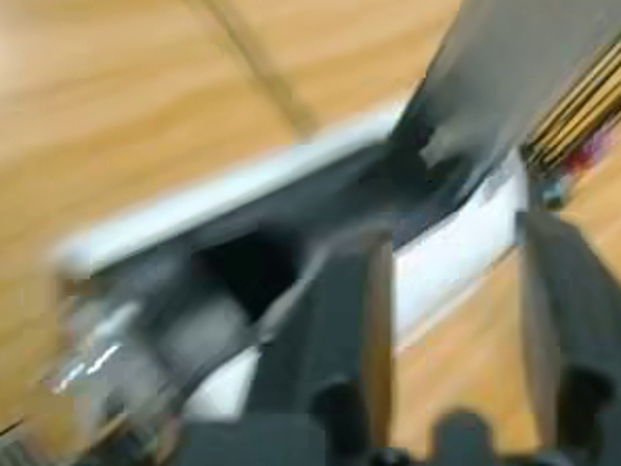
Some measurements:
Compute the depth of the surface at (261, 129) in camera coordinates. Use cm. No need to be exact.
Maybe 55 cm.
Which of the two, the surface at (179, 181) or the surface at (204, 38), is further from the camera?
The surface at (204, 38) is more distant.
What's the distance to the surface at (233, 196) from the camera position? Use cm. No need to be exact.
24 cm, roughly.
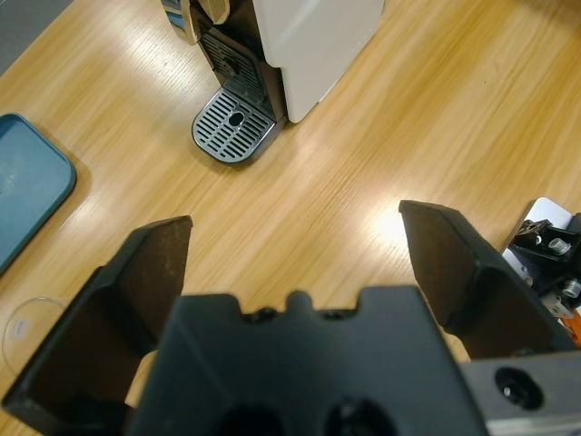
Compute the depth of the surface at (396, 194) in camera coordinates. Use cm. No need to be exact.
Maybe 31 cm.
Which of the two, the surface at (350, 113) or the surface at (253, 46), is further from the camera?
The surface at (350, 113) is more distant.
What's the distance to the surface at (297, 82) from the camera position? Use cm. No need to be exact.
27 cm, roughly.
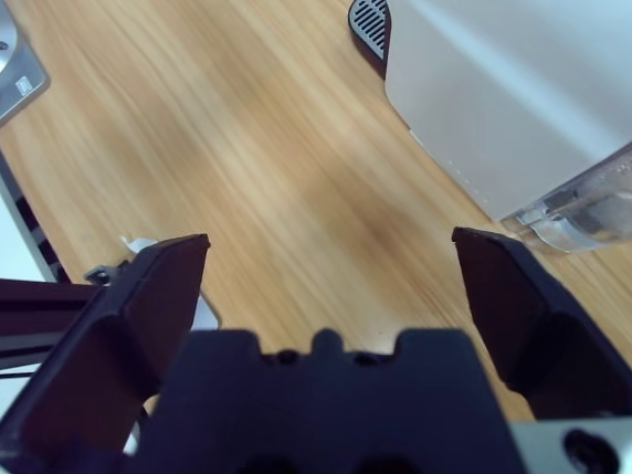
Compute the depth of the surface at (92, 212) in camera coordinates. Use cm. No need to be exact.
Maybe 37 cm.
Which of the two, the surface at (323, 270) or the surface at (156, 22), is further from the camera?
The surface at (156, 22) is more distant.
What's the distance to the surface at (452, 156) from the camera position? Use cm. No need to be exact.
30 cm, roughly.
